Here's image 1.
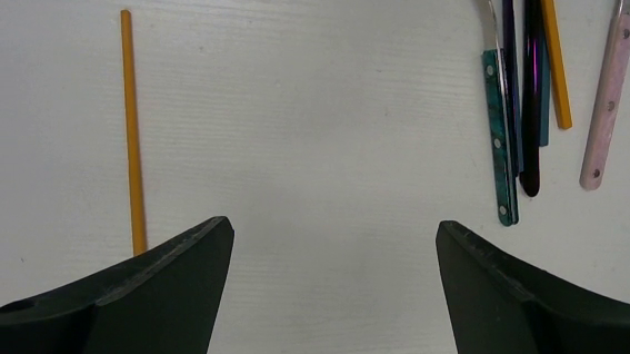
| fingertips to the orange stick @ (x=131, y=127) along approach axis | 92 millimetres |
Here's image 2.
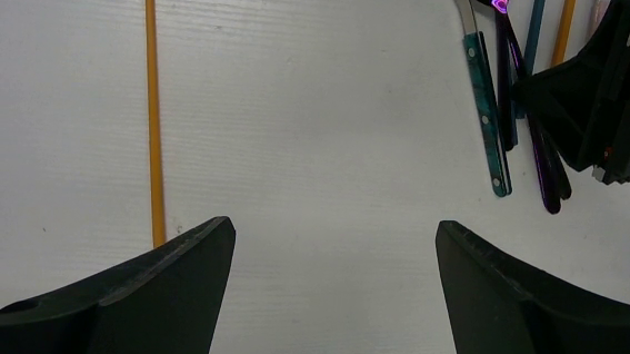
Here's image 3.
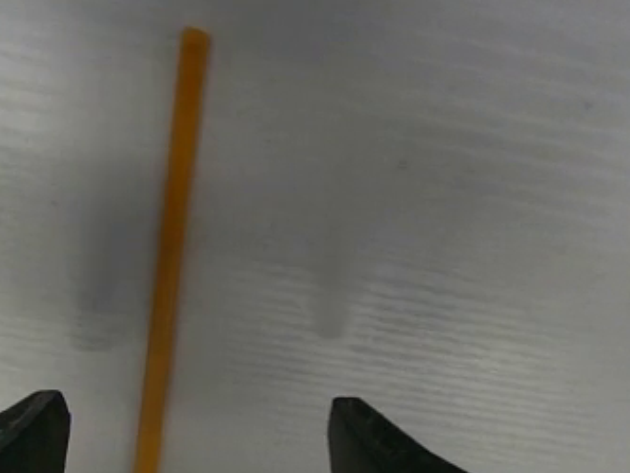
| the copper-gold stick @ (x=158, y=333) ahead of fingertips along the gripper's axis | 17 millimetres |
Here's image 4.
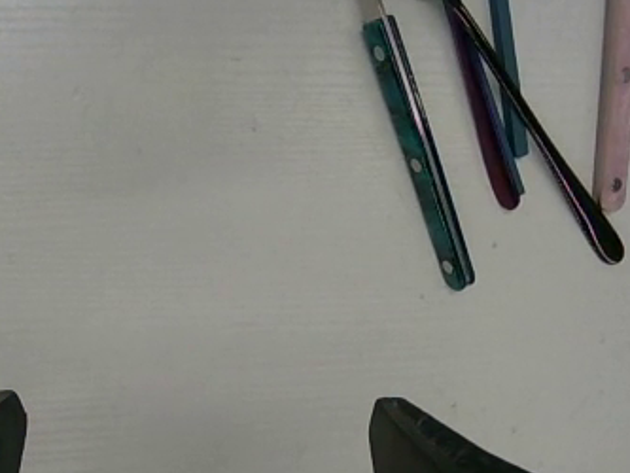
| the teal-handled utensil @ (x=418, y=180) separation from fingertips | 188 millimetres |
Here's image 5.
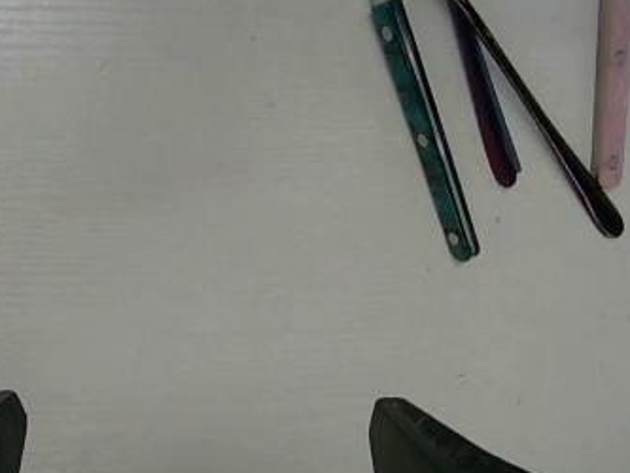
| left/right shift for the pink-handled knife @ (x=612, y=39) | right: 177 millimetres |
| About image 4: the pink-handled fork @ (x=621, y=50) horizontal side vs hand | right |
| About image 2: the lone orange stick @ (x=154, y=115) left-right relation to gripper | left |
